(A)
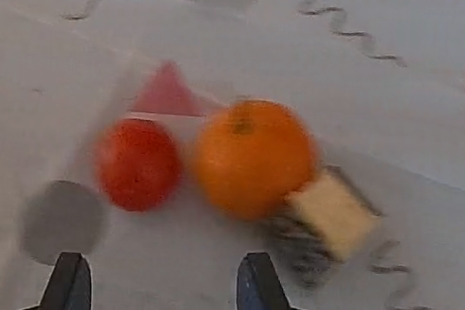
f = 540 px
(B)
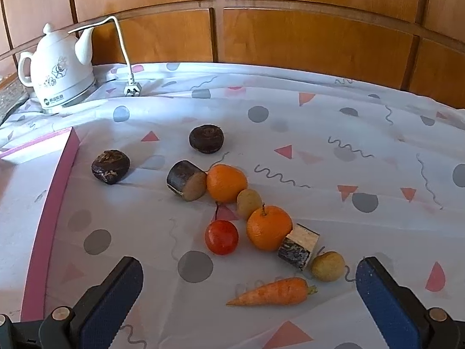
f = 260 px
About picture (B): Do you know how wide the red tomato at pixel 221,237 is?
2.8 cm
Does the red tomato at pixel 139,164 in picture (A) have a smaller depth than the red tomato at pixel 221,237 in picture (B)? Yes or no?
yes
